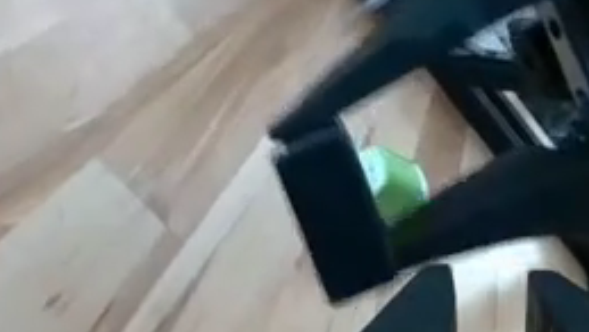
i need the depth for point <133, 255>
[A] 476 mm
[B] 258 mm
[B] 258 mm
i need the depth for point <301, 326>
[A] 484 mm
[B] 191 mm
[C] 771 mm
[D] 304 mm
[D] 304 mm
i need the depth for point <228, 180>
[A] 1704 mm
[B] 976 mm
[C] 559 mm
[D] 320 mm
[D] 320 mm
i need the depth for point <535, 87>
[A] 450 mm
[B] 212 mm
[B] 212 mm
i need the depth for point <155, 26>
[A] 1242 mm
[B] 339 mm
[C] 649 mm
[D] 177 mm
[B] 339 mm
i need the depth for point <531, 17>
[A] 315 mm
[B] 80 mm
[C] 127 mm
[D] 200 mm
[D] 200 mm
